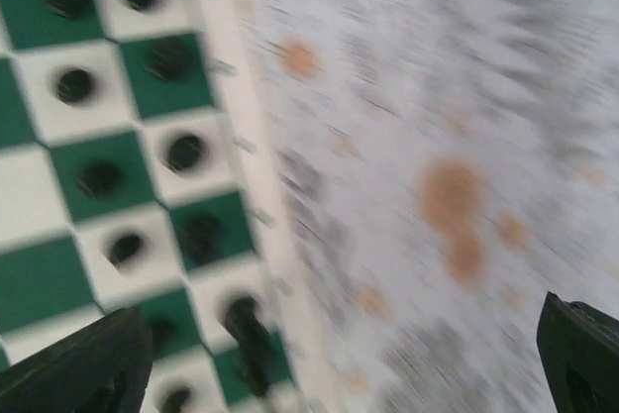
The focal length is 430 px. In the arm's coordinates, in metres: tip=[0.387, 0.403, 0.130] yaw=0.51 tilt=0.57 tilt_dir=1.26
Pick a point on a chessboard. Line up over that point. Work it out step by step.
Chessboard: pixel (105, 207)
Where the gripper would land: (249, 235)
Gap right in the picture: about -0.062 m
Gap up in the picture: about 0.019 m
Picture right, in the arm's axes = (cos(yaw), sin(yaw)) = (cos(0.51), sin(0.51)) = (0.873, 0.488)
Picture up, in the arm's axes = (-sin(yaw), cos(yaw)) = (-0.488, 0.873)
Move = gap right * picture right + gap up * picture up = -0.062 * (0.873, 0.488) + 0.019 * (-0.488, 0.873) = (-0.063, -0.014) m
Target = tip + move = (0.387, 0.403) + (-0.063, -0.014) = (0.324, 0.389) m
Distance to move = sqrt((-0.063)^2 + (-0.014)^2) = 0.065 m
Lined up before moving (within 0.02 m)? 0.065 >= 0.02, so no
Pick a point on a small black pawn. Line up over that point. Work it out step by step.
Small black pawn: pixel (168, 55)
Where the gripper would land: (249, 235)
Gap right in the picture: about -0.033 m
Gap up in the picture: about 0.085 m
Picture right, in the arm's axes = (cos(yaw), sin(yaw)) = (cos(0.51), sin(0.51)) = (0.873, 0.488)
Picture up, in the arm's axes = (-sin(yaw), cos(yaw)) = (-0.488, 0.873)
Move = gap right * picture right + gap up * picture up = -0.033 * (0.873, 0.488) + 0.085 * (-0.488, 0.873) = (-0.070, 0.058) m
Target = tip + move = (0.387, 0.403) + (-0.070, 0.058) = (0.317, 0.461) m
Distance to move = sqrt((-0.070)^2 + 0.058^2) = 0.091 m
Lined up before moving (within 0.02 m)? 0.091 >= 0.02, so no
